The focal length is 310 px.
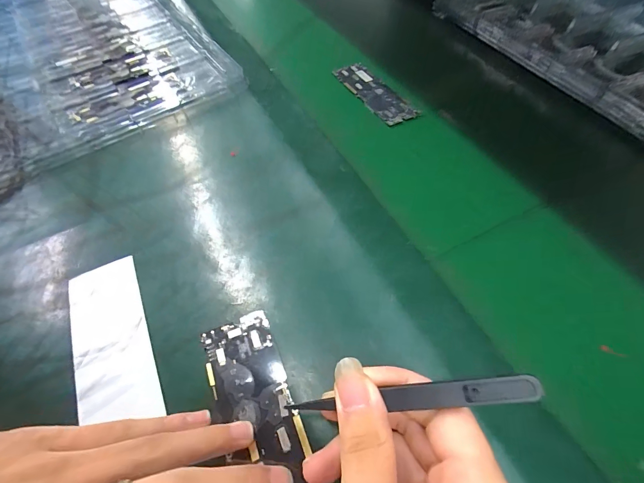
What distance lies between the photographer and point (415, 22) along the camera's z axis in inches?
20.61

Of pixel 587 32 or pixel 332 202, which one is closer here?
pixel 332 202

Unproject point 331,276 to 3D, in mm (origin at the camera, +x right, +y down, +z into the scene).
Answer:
(8, 26, 236)

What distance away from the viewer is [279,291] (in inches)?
9.39

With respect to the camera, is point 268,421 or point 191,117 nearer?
point 268,421

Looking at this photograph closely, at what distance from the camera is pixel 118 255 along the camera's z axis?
0.814ft

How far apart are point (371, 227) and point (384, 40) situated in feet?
1.572

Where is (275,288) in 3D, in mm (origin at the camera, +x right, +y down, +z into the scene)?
(-36, 36, 240)

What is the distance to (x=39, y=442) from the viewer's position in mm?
133

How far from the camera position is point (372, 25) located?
58.1 cm

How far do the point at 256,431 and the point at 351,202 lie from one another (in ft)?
0.594

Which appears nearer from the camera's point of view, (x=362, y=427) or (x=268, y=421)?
(x=362, y=427)

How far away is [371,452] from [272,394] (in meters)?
0.088

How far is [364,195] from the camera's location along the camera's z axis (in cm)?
27.3

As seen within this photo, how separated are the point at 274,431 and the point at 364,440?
7.8cm

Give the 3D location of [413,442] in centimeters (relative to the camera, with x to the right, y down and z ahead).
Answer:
(4.2, 9.3, 14.5)

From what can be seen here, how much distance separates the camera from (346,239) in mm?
253

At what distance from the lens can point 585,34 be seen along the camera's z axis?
459mm

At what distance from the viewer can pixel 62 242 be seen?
259 millimetres

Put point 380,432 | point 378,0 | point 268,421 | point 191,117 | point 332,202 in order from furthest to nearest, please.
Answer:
1. point 378,0
2. point 191,117
3. point 332,202
4. point 268,421
5. point 380,432

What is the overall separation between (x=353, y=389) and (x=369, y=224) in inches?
5.80

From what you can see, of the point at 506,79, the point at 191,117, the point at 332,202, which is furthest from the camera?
the point at 506,79

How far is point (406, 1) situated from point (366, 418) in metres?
0.679
